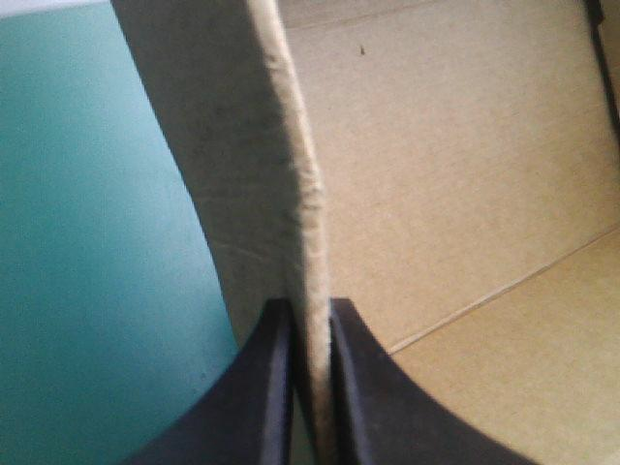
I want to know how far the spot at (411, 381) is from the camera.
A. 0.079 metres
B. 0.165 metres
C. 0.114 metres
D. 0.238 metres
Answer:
A
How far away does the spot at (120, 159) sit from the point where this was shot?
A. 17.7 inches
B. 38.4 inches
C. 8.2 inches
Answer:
A
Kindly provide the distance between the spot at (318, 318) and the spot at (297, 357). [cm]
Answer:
1.1 centimetres
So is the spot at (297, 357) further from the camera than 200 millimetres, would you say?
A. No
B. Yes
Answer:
A
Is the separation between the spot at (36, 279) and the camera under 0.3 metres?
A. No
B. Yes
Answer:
A
